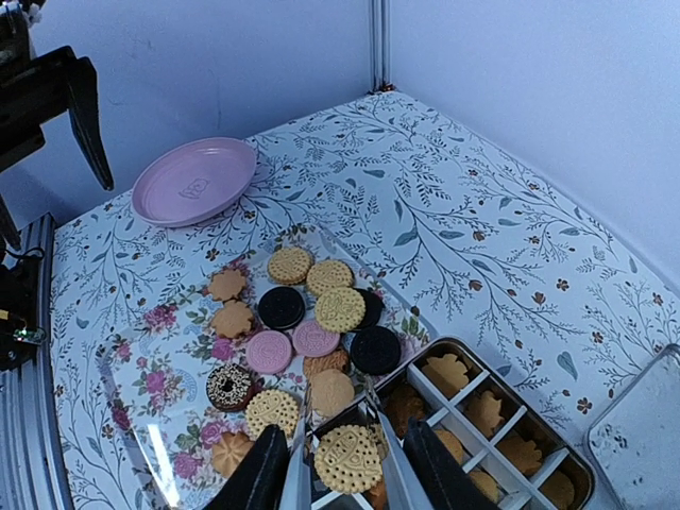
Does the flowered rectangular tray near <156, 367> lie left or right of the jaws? left
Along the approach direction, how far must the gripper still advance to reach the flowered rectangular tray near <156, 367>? 0.181 m
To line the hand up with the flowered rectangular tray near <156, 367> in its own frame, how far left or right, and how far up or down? 0.187 m to the left, then 0.154 m down
